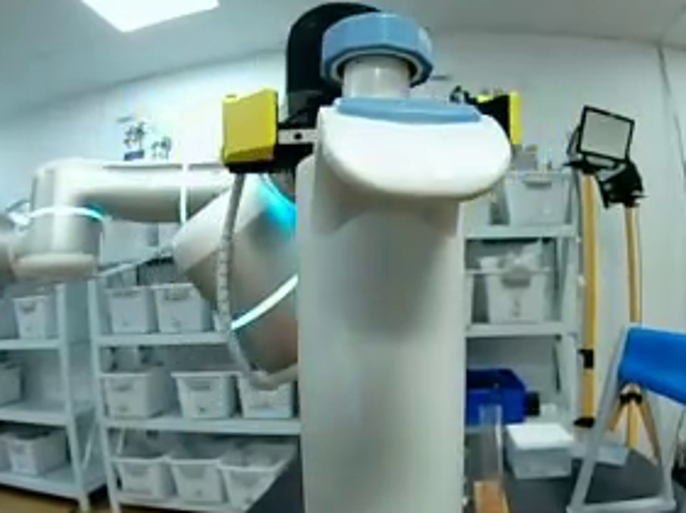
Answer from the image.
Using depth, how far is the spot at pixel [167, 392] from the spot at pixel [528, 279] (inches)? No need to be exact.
~75 inches
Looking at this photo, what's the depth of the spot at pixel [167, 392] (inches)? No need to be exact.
~102 inches
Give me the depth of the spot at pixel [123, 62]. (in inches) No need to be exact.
~116 inches
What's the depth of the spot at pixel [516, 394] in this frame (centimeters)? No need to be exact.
~200 centimeters
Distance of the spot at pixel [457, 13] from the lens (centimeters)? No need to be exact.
~260 centimeters
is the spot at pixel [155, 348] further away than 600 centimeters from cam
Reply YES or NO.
NO
